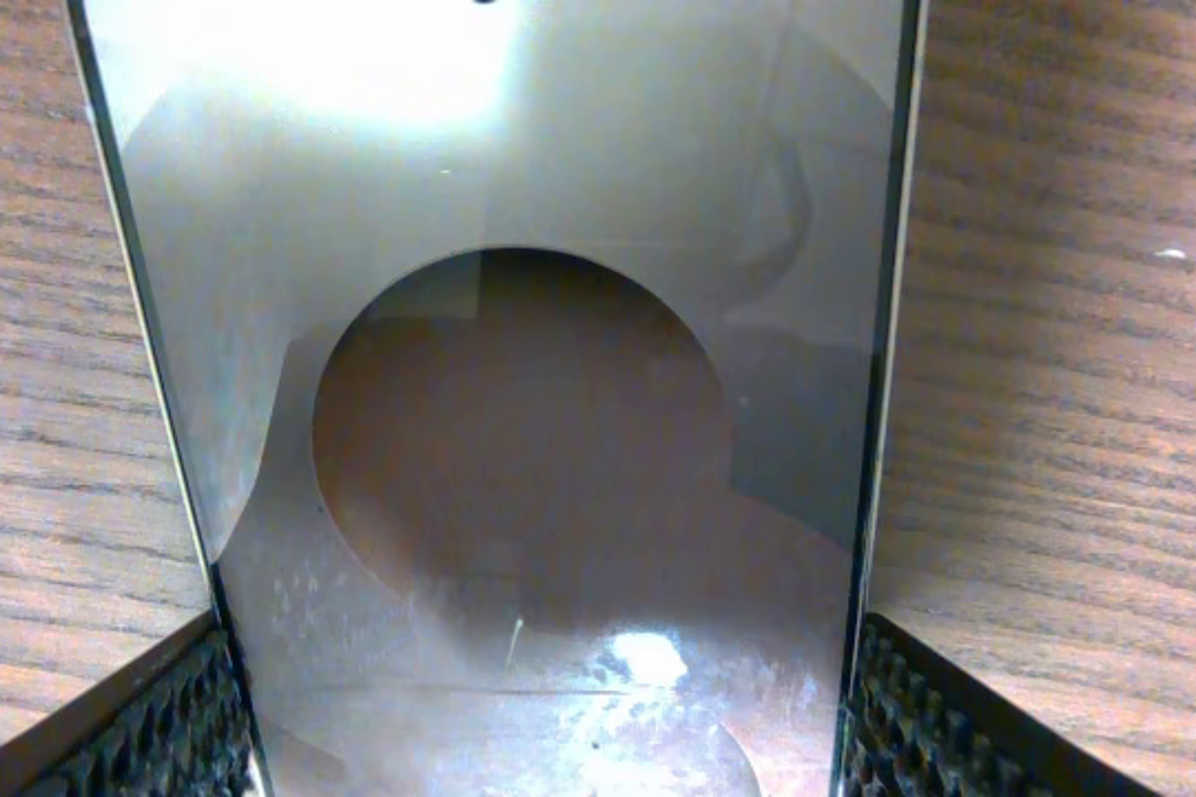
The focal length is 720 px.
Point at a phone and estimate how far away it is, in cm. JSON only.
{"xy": [514, 220], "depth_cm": 7.0}
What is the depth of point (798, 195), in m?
0.069
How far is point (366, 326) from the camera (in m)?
0.074
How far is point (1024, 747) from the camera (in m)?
0.062
